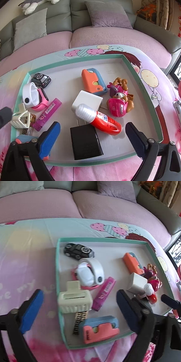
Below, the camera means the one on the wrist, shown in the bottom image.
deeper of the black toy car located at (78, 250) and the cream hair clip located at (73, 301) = black toy car
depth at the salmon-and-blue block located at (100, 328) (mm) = 134
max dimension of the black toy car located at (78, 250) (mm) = 71
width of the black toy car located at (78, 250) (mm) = 36
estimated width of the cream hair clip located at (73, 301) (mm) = 54
